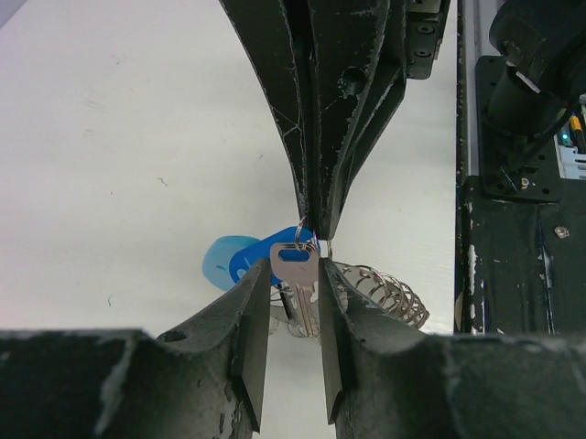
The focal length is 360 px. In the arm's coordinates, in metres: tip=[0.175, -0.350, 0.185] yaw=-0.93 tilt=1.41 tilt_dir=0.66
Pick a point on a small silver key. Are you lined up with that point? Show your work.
Small silver key: pixel (299, 274)
Spot straight below the gripper: (294, 268)
Gap right in the picture ≈ 0.002 m
Gap up in the picture ≈ -0.001 m
Picture right, in the arm's axes = (cos(yaw), sin(yaw)) = (cos(-0.93), sin(-0.93)) = (0.598, -0.802)
Picture up, in the arm's axes = (-sin(yaw), cos(yaw)) = (0.802, 0.598)
Move = gap right · picture right + gap up · picture up = 0.002 · (0.598, -0.802) + (-0.001) · (0.802, 0.598) = (0.000, -0.002) m
Goal = tip + move = (0.175, -0.350) + (0.000, -0.002) = (0.175, -0.352) m
Distance to move = √(0.000² + (-0.002)²) = 0.002 m
Lined up (within 0.02 m)? 0.002 < 0.02, so yes
